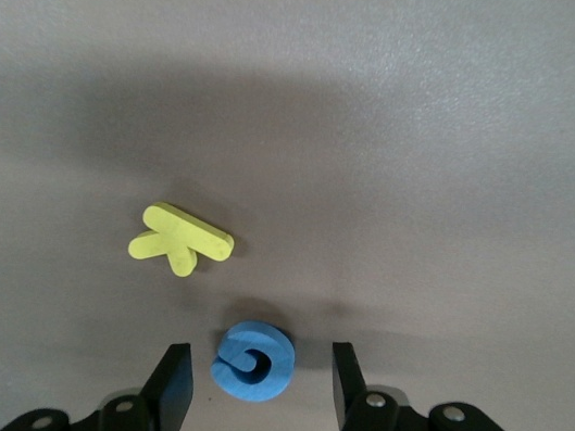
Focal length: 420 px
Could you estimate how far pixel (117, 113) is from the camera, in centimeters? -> 14.5 cm or so.
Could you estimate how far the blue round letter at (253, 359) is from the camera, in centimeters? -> 16.4 cm or so.
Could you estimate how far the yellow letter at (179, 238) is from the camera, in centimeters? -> 14.9 cm or so.
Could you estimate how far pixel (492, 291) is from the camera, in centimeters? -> 15.9 cm or so.
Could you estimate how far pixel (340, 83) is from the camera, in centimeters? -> 14.0 cm or so.
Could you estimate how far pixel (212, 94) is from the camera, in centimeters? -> 14.2 cm or so.
